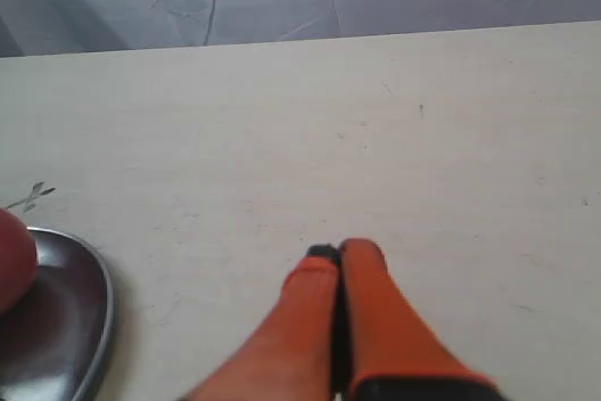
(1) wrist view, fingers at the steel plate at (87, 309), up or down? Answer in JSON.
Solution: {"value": "down"}
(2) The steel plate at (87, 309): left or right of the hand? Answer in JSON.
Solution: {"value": "left"}
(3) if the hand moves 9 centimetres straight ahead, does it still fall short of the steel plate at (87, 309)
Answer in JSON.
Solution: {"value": true}
